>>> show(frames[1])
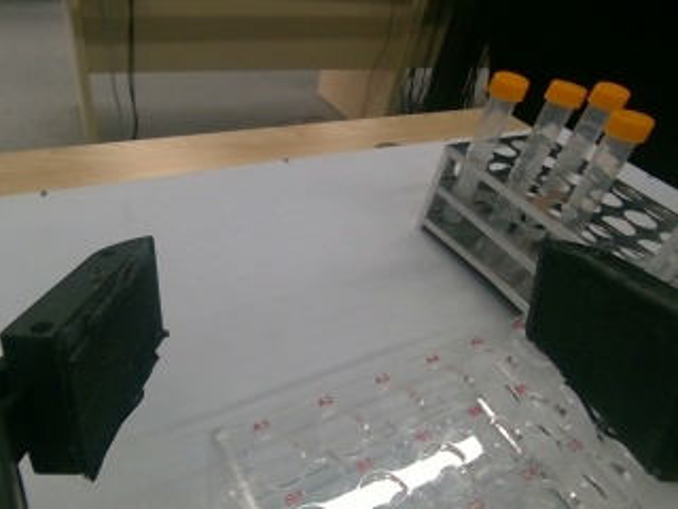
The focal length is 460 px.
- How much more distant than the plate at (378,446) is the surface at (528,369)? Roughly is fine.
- 36 mm
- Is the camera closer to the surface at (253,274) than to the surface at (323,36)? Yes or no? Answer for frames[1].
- Yes
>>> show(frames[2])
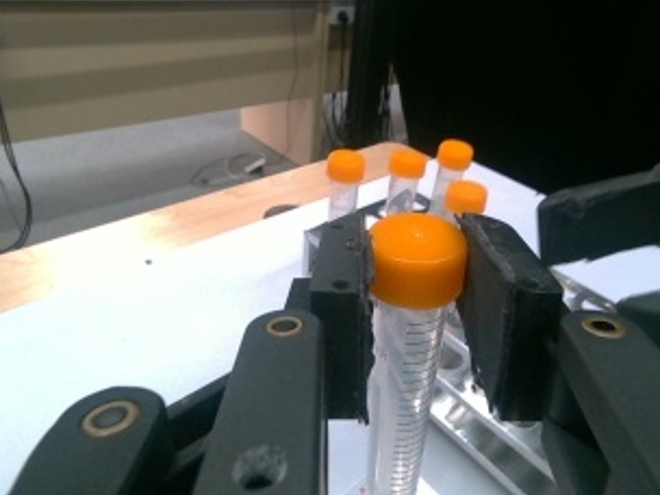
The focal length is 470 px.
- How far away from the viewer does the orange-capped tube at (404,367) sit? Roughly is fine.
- 100 mm
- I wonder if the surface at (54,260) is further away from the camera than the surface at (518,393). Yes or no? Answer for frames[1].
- Yes
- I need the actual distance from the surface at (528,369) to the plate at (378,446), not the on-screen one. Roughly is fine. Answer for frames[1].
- 73 mm
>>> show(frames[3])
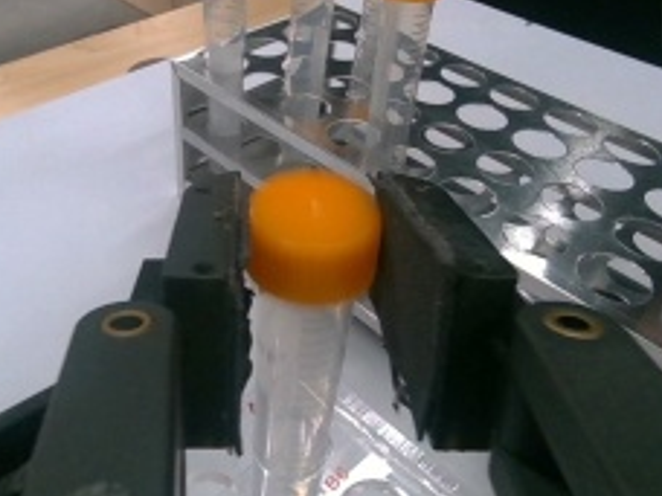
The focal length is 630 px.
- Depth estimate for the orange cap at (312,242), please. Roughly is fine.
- 77 mm
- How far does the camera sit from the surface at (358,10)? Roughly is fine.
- 506 mm
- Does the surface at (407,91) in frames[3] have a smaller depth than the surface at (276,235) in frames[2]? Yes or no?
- Yes
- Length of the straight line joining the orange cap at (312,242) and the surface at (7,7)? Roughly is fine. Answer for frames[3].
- 2414 mm
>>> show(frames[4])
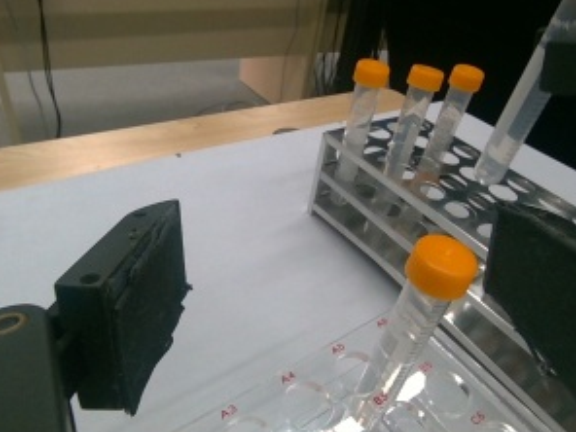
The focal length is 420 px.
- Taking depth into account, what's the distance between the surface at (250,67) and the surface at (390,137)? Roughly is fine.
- 2102 mm
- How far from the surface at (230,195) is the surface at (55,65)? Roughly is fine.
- 1295 mm
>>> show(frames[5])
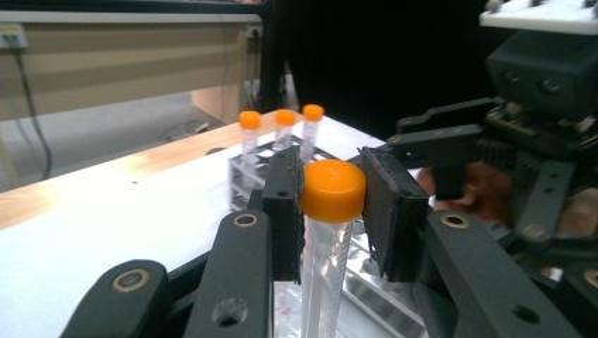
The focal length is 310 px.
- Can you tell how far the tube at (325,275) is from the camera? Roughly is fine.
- 101 mm
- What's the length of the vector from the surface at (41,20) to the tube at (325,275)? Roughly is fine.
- 1495 mm
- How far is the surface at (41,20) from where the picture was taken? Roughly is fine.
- 1106 mm
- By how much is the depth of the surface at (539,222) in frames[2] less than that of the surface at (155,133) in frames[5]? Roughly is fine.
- 1808 mm
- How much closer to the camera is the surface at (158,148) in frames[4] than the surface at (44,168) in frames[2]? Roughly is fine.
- 1529 mm
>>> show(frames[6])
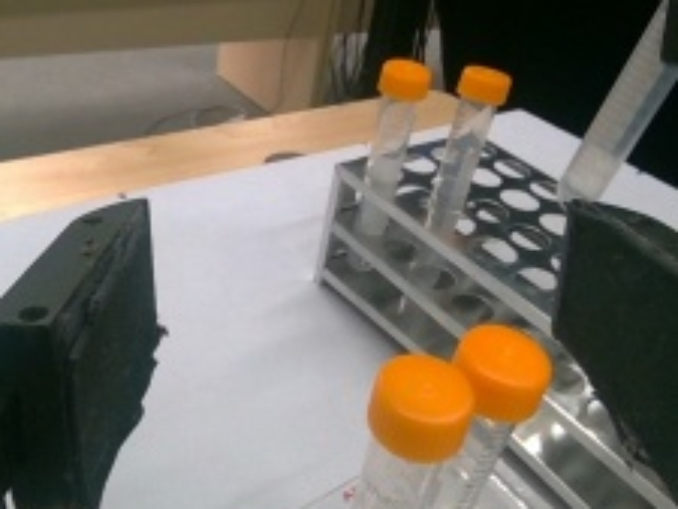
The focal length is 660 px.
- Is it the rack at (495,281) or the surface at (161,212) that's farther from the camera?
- The surface at (161,212)
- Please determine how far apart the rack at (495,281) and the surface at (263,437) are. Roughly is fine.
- 112 mm
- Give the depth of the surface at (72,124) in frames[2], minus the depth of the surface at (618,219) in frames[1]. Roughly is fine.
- 1110 mm
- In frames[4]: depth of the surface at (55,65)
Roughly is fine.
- 1345 mm
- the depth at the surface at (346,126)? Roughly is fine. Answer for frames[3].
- 228 mm
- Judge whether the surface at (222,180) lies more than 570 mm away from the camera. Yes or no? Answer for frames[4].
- No
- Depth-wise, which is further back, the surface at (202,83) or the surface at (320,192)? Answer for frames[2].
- The surface at (202,83)
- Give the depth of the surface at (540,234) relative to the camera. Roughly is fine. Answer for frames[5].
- 108 mm
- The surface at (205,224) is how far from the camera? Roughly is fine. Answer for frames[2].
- 468 mm
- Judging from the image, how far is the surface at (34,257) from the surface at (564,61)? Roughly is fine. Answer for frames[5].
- 408 mm
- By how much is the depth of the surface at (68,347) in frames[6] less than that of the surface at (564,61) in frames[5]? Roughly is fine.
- 53 mm
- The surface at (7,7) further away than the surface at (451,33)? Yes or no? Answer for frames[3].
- Yes
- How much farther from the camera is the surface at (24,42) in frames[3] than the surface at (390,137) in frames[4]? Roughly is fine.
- 1551 mm
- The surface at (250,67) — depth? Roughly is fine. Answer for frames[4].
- 2260 mm
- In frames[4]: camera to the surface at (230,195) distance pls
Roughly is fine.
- 352 mm
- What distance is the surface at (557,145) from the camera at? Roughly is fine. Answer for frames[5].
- 133 mm
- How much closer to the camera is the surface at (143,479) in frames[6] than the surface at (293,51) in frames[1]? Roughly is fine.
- 1342 mm
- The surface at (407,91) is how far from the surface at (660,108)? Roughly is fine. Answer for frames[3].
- 256 mm
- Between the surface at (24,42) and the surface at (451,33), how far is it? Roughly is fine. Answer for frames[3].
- 1815 mm
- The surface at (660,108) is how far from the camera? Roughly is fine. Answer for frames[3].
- 413 mm
